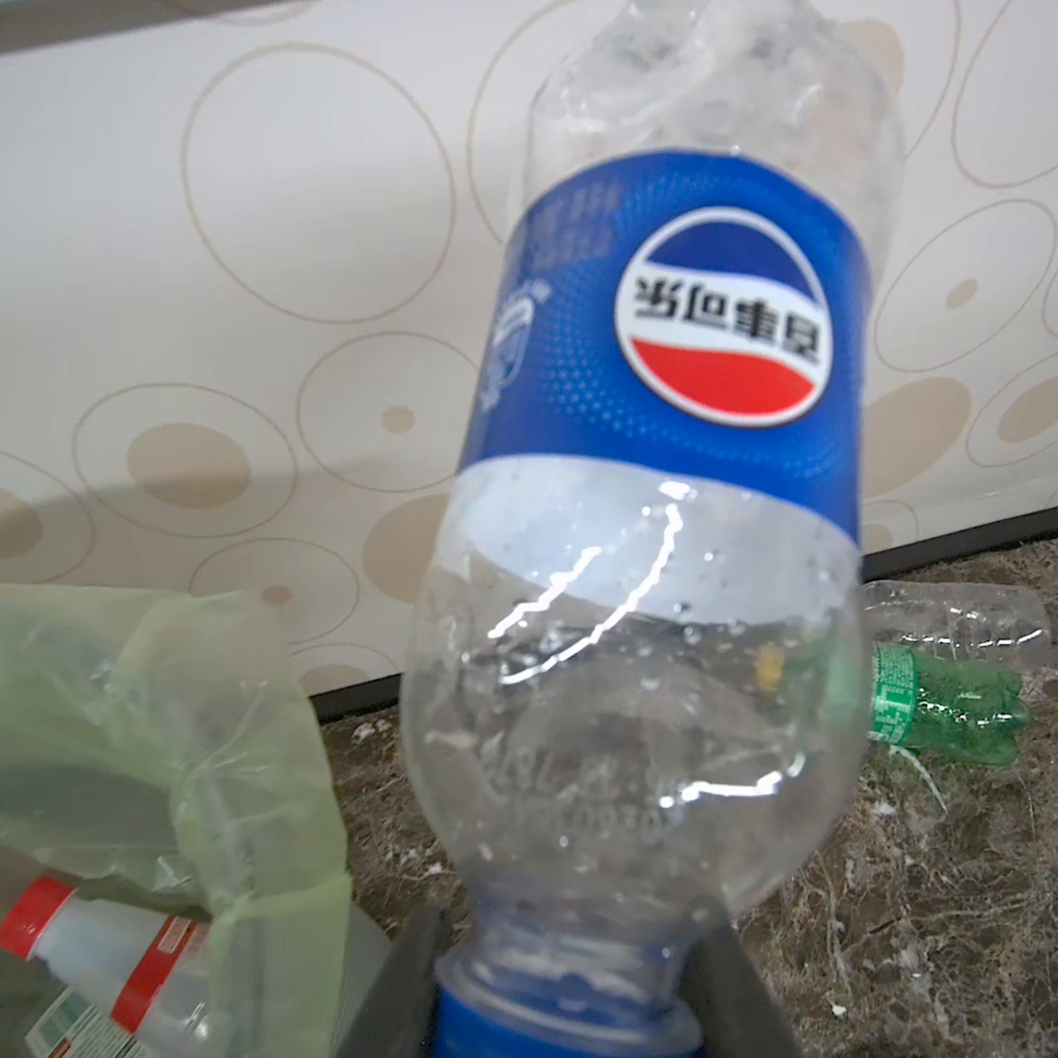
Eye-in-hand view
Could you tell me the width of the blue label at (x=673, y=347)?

About 4.7 cm.

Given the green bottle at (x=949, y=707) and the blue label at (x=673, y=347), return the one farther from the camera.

The green bottle is further away.

